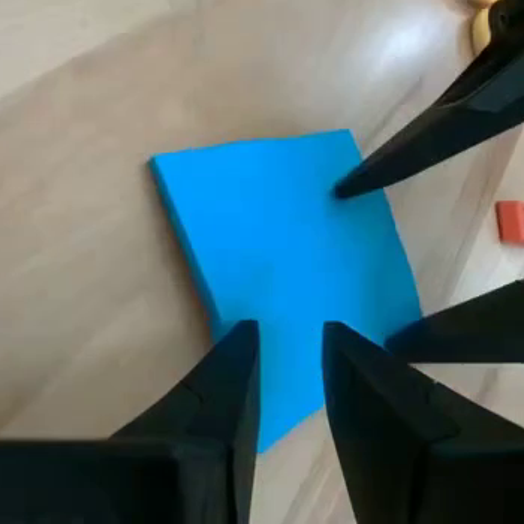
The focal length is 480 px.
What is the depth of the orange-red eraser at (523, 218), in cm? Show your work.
Physical span ≈ 1.9 cm
Endpoints: (523, 202), (523, 244)
Span in the image = 244 - 202 = 42 px
Distance from the camera = focal length * physical span / span in the image = 480 * 1.9 / 42 = 21.7 cm
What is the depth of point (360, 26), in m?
0.158
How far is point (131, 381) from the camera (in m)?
0.094
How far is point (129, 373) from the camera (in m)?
0.094
